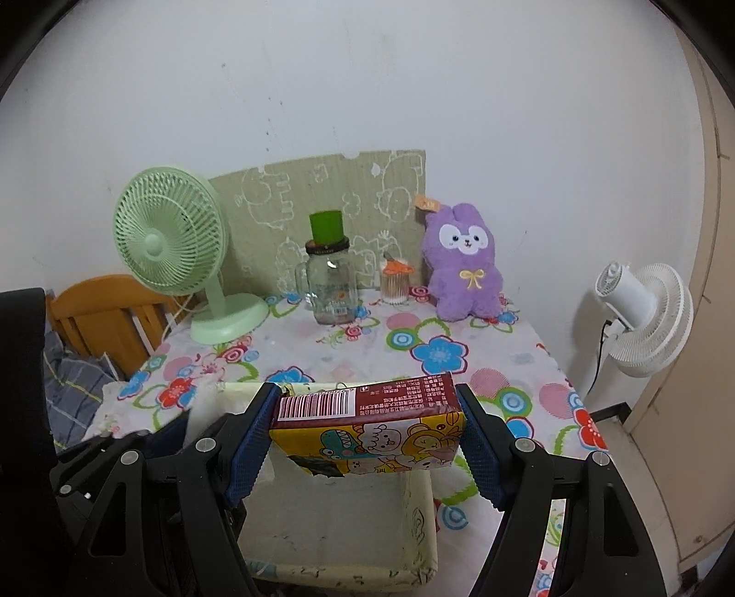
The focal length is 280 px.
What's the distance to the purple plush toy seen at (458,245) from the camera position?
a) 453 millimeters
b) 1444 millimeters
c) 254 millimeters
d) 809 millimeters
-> a
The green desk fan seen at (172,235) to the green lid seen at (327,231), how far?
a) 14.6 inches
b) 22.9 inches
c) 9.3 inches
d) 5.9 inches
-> c
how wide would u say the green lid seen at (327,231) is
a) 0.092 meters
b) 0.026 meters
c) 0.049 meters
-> c
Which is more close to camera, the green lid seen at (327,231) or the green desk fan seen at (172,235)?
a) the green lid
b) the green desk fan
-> b
